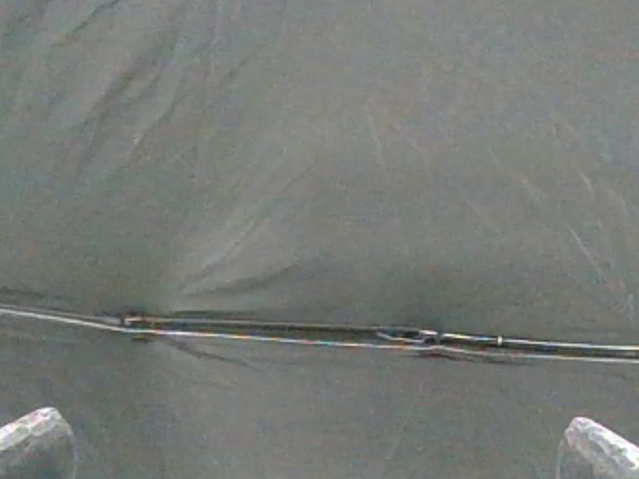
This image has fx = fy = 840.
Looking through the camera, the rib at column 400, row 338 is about 0.411m away.
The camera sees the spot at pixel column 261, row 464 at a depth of 0.378m.
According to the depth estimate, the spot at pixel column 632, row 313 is 0.426m from the camera.
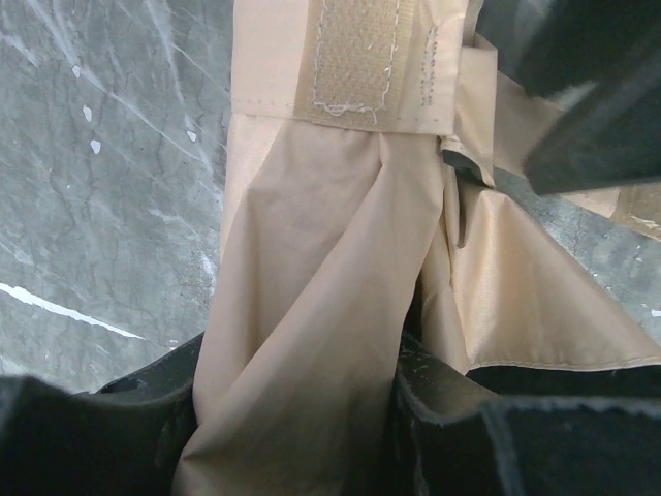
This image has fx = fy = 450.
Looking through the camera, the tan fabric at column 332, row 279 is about 0.075m away.
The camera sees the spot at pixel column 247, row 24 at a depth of 0.090m.
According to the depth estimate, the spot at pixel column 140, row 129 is 0.149m from the camera.
